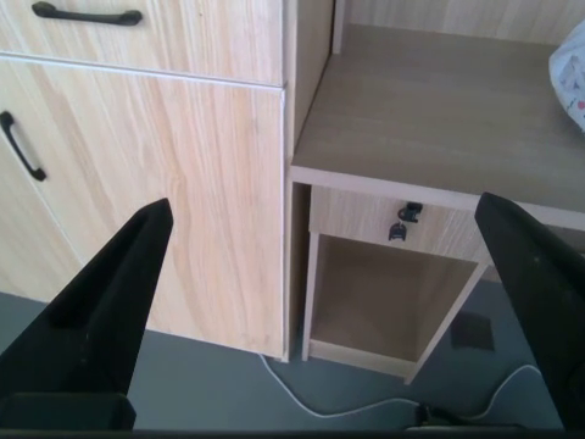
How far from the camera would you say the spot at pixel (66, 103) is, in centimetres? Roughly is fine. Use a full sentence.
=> The camera sees the spot at pixel (66, 103) at a depth of 56 cm.
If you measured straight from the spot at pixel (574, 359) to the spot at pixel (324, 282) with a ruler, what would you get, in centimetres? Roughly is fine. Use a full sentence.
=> The real-world distance between the spot at pixel (574, 359) and the spot at pixel (324, 282) is approximately 103 cm.
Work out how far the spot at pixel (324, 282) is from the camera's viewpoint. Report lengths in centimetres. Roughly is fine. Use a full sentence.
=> Measured from the camera, the spot at pixel (324, 282) is 110 cm away.
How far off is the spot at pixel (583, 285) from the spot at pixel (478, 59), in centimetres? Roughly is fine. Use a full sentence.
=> The distance separating the spot at pixel (478, 59) and the spot at pixel (583, 285) is roughly 78 cm.
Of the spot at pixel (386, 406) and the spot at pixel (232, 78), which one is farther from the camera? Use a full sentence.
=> When the spot at pixel (232, 78) and the spot at pixel (386, 406) are compared by camera distance, the farther is the spot at pixel (386, 406).
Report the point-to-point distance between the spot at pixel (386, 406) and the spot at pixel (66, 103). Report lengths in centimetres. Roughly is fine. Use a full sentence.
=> The Euclidean distance from the spot at pixel (386, 406) to the spot at pixel (66, 103) measures 98 cm.
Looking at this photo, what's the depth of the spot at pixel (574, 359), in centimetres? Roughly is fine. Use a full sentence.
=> The depth of the spot at pixel (574, 359) is 9 cm.
